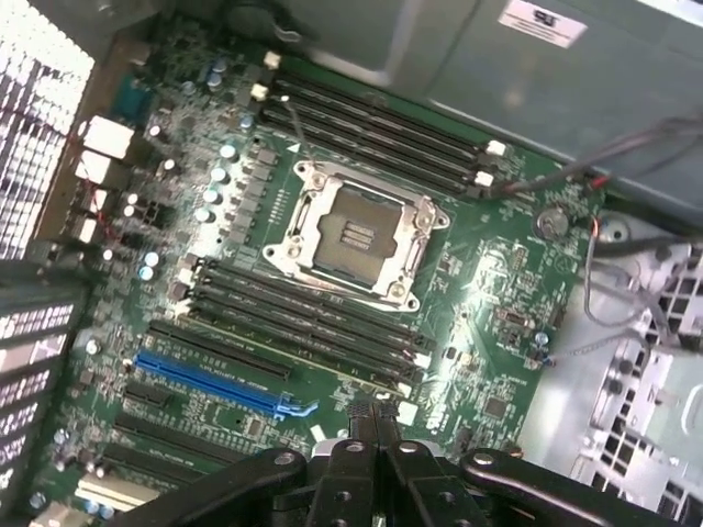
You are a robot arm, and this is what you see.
Input: Give the depth of the board @ <483, 318> relative to the camera.
Output: About 276 millimetres.
Input: Next, the distance between the CPU socket @ <354, 235> and pixel <570, 188>.
Output: roughly 144 millimetres
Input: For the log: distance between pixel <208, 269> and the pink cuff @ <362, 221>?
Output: I'd need a view that shows the pink cuff, and this one doesn't.
Input: Compare pixel <634, 30> with pixel <540, 359>: which one is closer to the camera?
Output: Pixel <634, 30>, by the look of it.
